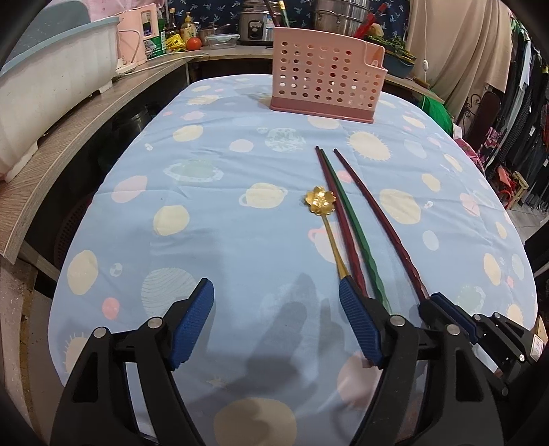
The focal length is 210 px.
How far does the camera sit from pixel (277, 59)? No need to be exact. Roughly 0.25 m.
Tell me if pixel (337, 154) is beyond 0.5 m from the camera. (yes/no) No.
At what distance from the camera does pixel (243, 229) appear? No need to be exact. Roughly 0.17 m.
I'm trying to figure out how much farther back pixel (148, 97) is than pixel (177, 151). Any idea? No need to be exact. Roughly 0.25 m.
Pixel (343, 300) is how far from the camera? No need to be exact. Roughly 0.11 m.
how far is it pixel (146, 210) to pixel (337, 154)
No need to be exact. Roughly 0.23 m.
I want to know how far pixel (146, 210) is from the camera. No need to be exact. Roughly 0.18 m.
